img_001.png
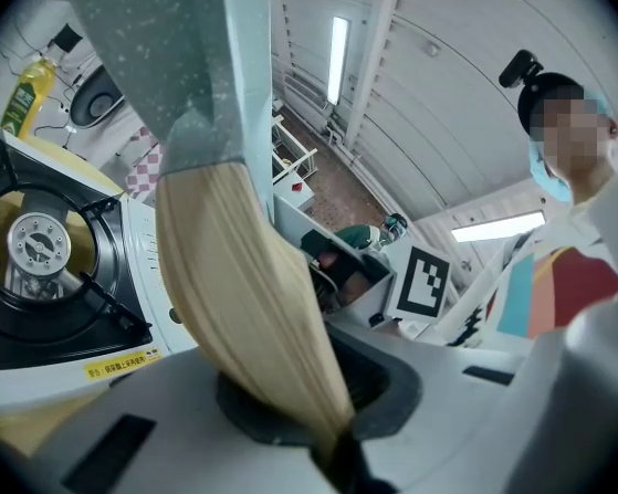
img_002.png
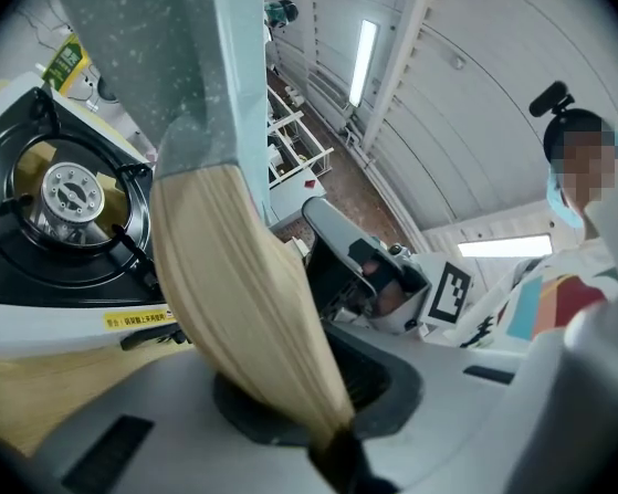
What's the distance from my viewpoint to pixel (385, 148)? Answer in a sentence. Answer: Pixel (385, 148) sits about 8.3 feet away.
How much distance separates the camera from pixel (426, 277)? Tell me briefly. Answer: Close to 0.4 feet.
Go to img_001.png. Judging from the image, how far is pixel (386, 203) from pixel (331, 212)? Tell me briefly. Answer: 3.3 feet or so.
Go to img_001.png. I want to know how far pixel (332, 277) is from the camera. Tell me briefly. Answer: Depth: 0.5 feet.
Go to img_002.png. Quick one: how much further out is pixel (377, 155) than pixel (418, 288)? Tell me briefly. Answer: Around 8.9 feet, I think.
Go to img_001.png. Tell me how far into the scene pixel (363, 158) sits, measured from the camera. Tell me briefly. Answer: Roughly 9.8 feet from the viewpoint.
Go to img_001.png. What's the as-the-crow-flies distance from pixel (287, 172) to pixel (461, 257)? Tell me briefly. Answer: roughly 10.8 feet
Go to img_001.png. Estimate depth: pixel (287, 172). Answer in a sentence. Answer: It's roughly 8.1 feet from the lens.
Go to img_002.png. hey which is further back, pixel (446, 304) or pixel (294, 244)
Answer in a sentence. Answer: Pixel (294, 244) is more distant.
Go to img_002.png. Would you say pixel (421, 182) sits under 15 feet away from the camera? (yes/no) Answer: yes
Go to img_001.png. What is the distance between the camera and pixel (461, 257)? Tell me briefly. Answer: Somewhere near 7.5 feet.
